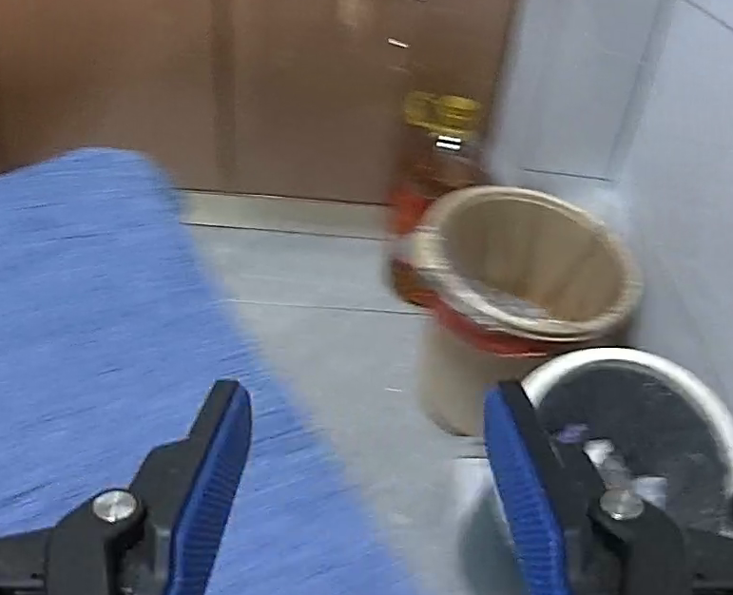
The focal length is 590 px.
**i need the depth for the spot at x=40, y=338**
28.5cm

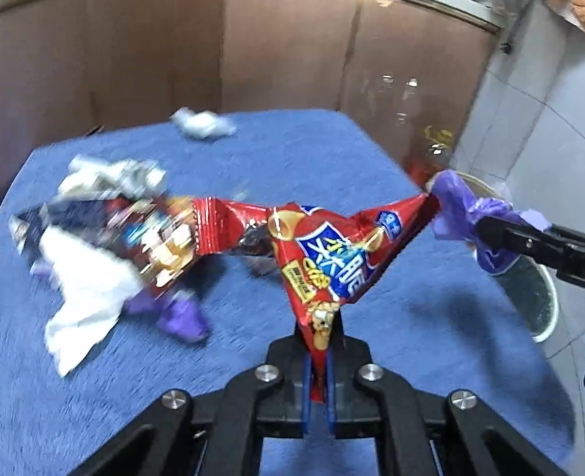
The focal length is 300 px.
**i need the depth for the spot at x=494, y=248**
15.0cm

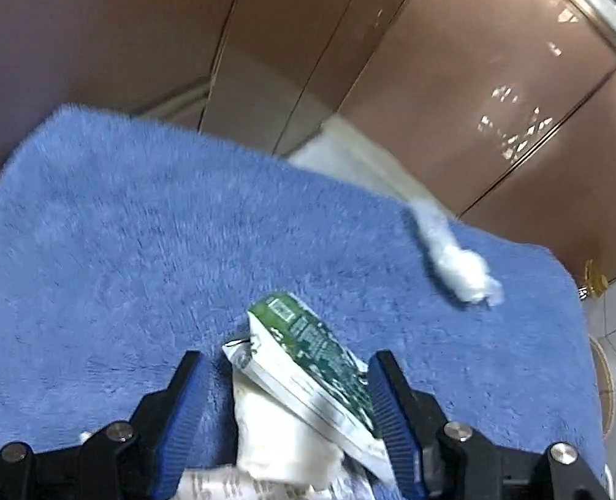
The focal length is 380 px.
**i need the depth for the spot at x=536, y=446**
23.9cm

